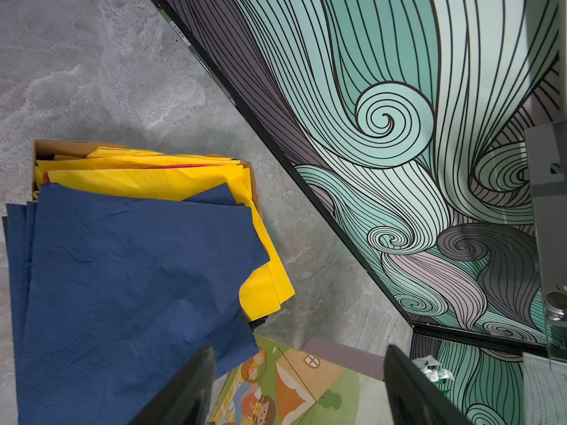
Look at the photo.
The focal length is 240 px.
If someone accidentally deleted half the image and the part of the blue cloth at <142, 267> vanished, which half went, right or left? left
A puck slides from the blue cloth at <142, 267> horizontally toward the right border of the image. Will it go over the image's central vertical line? yes
